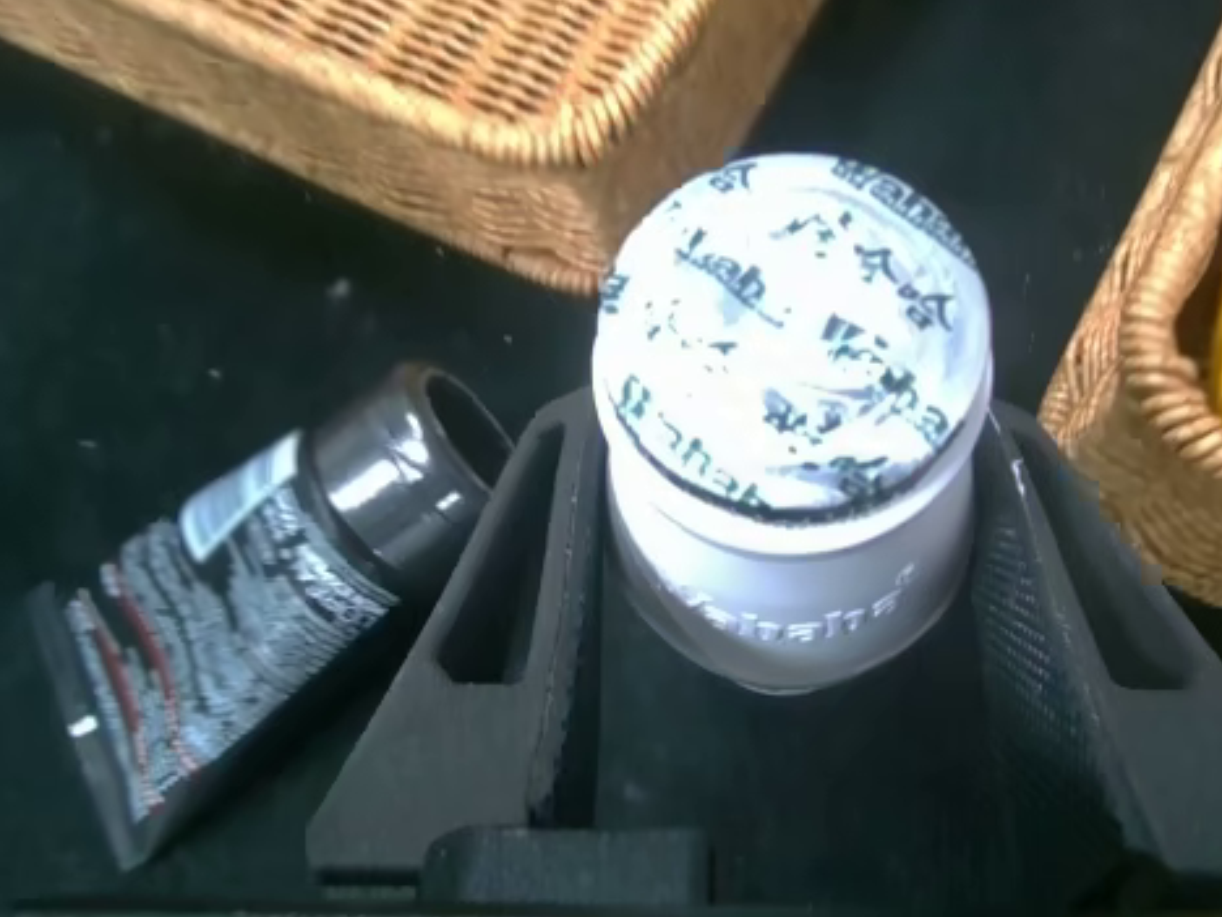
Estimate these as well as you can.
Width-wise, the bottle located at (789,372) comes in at 3.9 centimeters.
